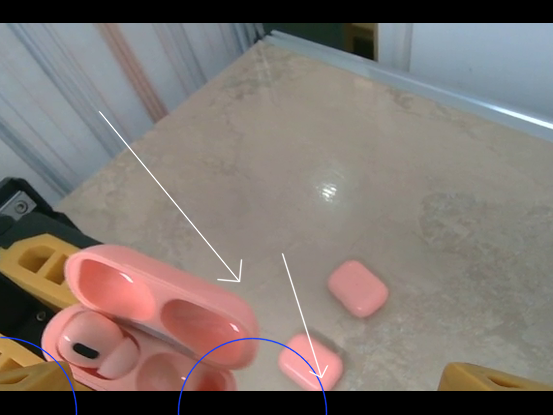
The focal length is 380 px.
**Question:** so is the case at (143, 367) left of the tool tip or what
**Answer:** yes

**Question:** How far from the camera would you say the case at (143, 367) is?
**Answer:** 11.0cm

